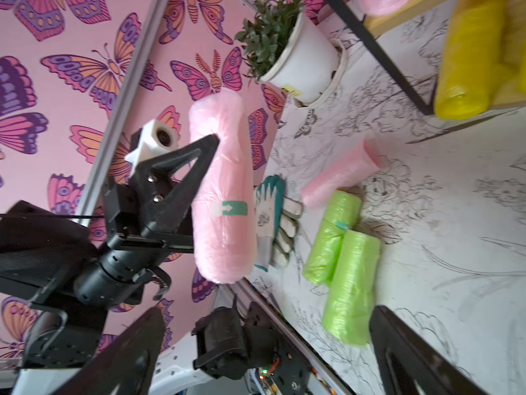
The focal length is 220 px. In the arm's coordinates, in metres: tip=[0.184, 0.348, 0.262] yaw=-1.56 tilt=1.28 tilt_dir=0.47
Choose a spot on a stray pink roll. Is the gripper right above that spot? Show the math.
Stray pink roll: at (341, 178)
Going straight down, the gripper lands at: (483, 337)
Gap right in the picture ≈ -0.084 m
Gap up in the picture ≈ 0.210 m
Picture right, in the arm's axes = (cos(yaw), sin(yaw)) = (cos(-1.56), sin(-1.56)) = (0.011, -1.000)
Picture up, in the arm's axes = (-sin(yaw), cos(yaw)) = (1.000, 0.011)
Move = gap right × picture right + gap up × picture up = -0.084 × (0.011, -1.000) + 0.210 × (1.000, 0.011) = (0.209, 0.086) m
Goal = tip + move = (0.184, 0.348) + (0.209, 0.086) = (0.393, 0.434) m
Distance to move = √(0.209² + 0.086²) = 0.226 m
Lined up (within 0.02 m)? 0.226 ≥ 0.02, so no
